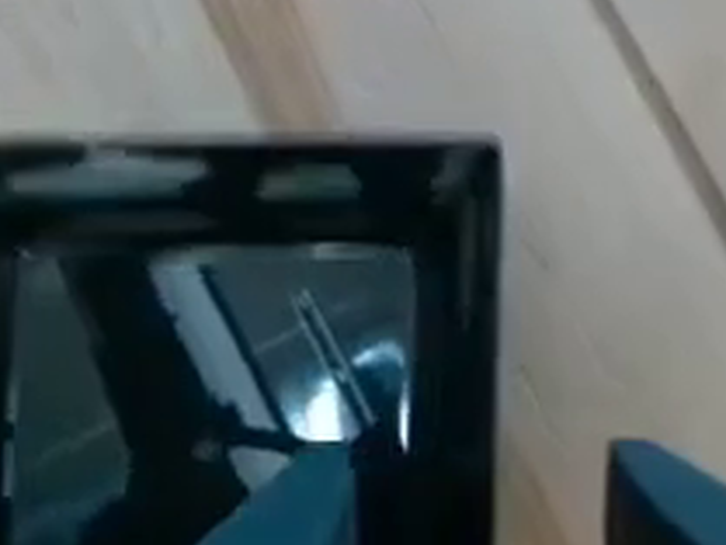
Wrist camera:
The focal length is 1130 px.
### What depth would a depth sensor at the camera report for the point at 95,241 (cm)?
Roughly 12.7 centimetres.

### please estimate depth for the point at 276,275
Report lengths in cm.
Roughly 12.5 centimetres.

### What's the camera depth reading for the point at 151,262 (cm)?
Roughly 12.7 centimetres.

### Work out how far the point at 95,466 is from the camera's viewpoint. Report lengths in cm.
Roughly 12.3 centimetres.

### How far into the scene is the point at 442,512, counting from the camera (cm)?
Roughly 11.5 centimetres.

